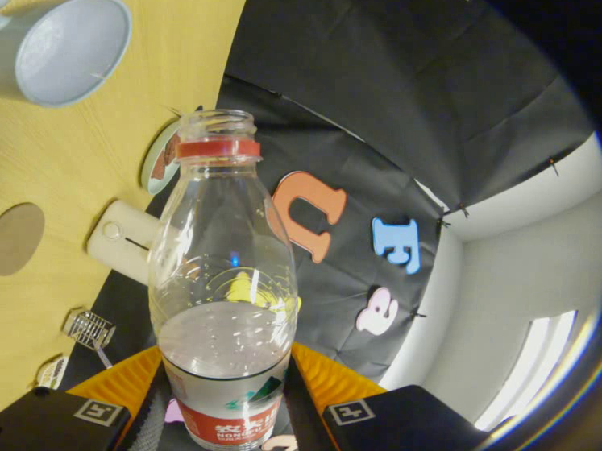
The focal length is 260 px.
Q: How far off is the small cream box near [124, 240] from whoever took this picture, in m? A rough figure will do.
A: 0.37 m.
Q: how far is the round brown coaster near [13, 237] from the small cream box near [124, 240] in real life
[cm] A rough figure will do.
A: roughly 21 cm
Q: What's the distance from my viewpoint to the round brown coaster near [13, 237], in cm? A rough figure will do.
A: 17 cm or so.
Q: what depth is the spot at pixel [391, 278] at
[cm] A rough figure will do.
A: I'd say 123 cm.
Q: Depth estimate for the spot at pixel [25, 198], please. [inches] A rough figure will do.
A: The spot at pixel [25, 198] sits about 7 in away.
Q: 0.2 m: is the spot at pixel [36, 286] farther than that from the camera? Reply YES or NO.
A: YES
